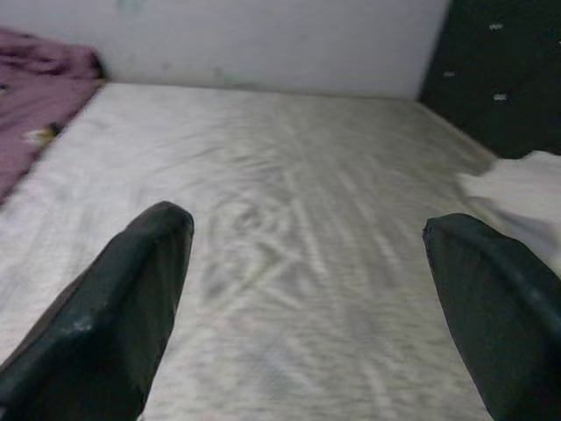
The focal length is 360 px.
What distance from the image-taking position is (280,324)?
0.520 meters

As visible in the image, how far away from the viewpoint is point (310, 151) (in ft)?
3.298

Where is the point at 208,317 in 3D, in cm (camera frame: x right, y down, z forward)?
(-10.5, 16.1, 51.5)

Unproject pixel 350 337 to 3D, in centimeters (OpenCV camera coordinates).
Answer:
(10.0, 18.9, 51.7)

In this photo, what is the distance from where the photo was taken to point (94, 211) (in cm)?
68.0

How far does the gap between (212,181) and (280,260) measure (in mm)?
286

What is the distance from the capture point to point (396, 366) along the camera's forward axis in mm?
487

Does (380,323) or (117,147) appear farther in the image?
(117,147)

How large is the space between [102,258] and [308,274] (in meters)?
0.560

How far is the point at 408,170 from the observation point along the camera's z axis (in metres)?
0.986

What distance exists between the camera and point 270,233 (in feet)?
2.253

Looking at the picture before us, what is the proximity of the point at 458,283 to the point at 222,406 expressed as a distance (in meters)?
0.411

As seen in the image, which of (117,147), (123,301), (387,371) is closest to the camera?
(123,301)

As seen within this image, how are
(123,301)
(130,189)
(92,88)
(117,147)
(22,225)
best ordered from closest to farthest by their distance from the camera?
1. (123,301)
2. (22,225)
3. (130,189)
4. (117,147)
5. (92,88)

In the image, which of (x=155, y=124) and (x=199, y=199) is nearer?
(x=199, y=199)

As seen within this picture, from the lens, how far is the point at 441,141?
1.195 meters

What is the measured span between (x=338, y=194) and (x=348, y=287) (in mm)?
288

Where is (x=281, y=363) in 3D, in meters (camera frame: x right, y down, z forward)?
(0.001, 0.207, 0.471)

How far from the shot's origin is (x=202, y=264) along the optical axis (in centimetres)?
60.0

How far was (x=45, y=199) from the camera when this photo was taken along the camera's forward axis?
69.4 centimetres

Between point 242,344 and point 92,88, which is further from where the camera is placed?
point 92,88

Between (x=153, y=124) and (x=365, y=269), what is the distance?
0.727m

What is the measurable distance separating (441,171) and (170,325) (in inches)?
41.09
